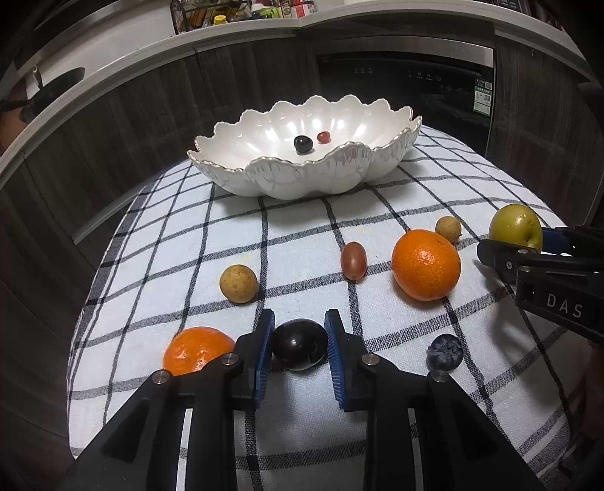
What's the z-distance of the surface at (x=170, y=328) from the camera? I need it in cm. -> Approximately 14.7 cm.
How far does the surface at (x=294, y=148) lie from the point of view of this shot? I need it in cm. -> Close to 33.0 cm.
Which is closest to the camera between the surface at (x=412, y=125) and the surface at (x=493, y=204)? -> The surface at (x=493, y=204) is the nearer one.
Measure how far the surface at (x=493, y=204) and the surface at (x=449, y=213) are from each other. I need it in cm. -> About 6.8 cm.
